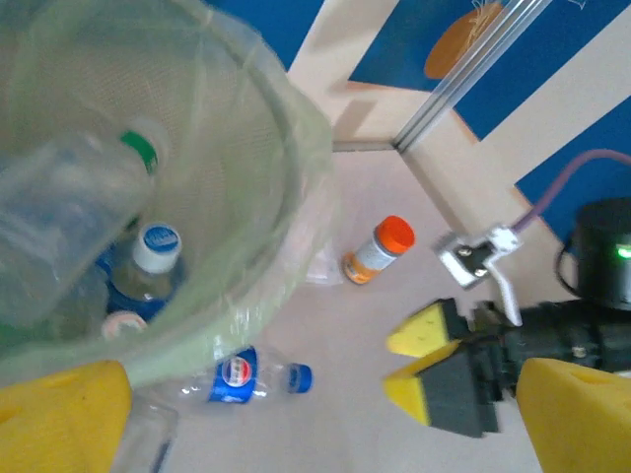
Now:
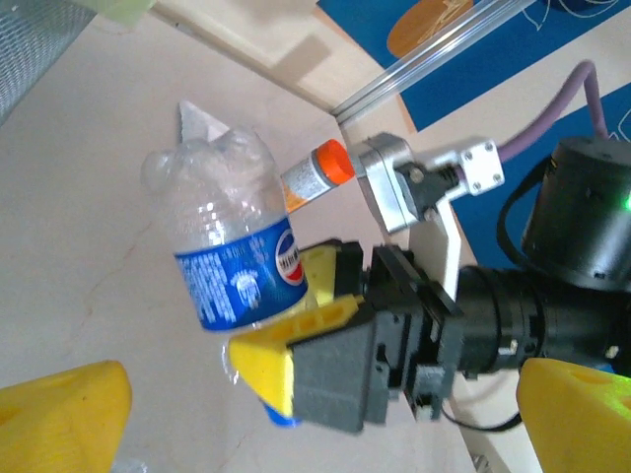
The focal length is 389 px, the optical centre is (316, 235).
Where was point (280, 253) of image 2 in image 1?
moved
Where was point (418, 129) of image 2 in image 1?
[479, 138]
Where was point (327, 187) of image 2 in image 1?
[393, 258]
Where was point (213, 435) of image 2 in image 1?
out of view
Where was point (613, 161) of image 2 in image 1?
moved
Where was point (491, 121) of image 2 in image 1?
[553, 115]
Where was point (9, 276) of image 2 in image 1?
[196, 412]
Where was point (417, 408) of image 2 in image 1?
moved
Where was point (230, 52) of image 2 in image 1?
hidden
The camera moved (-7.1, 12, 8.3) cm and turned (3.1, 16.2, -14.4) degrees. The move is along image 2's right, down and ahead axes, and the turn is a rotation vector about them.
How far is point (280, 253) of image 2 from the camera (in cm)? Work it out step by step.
Match in image 1: it moved, so can't triangulate
Depth by eye: about 17.9 cm
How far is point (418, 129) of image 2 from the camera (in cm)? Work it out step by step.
Match in image 1: (479, 138)
Lens distortion: small
Corrected for the turn = (479, 138) rotated by (-3.1, -16.2, 14.4) degrees = (375, 193)
Disparity in y = 193 - 129 = 64 px
Pixels from centre = 193 - 235 = -42 px
Depth = (focal length * move down - pixels from centre * move ahead) / disparity = (389 * 12 - (-42) * 8.3) / 64 = (4668 - (-348.6)) / 64 = 5016.6 / 64 = 78.4 cm
